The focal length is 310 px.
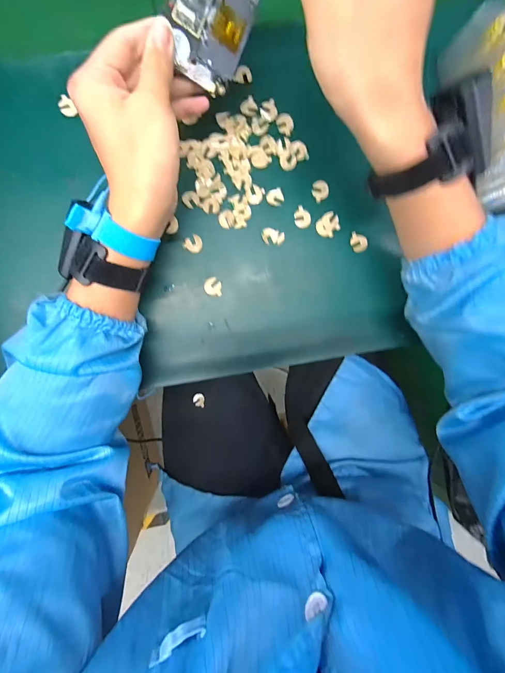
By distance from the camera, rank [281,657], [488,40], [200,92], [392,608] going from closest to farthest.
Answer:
[281,657] → [392,608] → [200,92] → [488,40]

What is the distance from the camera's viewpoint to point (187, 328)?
1.081 feet

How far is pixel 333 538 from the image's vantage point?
286mm

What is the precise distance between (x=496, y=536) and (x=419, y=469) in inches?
9.88

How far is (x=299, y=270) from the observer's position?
13.14 inches

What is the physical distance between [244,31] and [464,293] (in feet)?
0.886

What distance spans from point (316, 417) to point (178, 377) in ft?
0.948

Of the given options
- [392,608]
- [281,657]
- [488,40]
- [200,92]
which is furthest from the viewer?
[488,40]

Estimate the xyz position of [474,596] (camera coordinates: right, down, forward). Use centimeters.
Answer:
(13.6, 15.9, 21.9)

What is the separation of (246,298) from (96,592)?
0.901ft

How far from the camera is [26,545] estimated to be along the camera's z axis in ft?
0.746

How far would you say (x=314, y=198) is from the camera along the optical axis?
1.080 ft

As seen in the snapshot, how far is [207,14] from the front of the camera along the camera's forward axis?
225 mm

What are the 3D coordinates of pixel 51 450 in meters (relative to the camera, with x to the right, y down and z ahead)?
(-0.174, 0.096, 0.266)

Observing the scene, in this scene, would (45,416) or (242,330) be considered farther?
(242,330)

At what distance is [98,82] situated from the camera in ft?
0.641

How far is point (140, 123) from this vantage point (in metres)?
0.203

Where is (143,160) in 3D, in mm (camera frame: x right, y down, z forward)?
(-80, -129, 214)

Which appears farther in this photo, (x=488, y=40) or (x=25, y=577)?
(x=488, y=40)

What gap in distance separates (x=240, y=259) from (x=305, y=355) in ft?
0.401

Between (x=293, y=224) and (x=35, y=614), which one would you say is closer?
(x=35, y=614)

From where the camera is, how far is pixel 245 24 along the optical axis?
0.236 meters

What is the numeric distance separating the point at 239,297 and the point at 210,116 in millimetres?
190
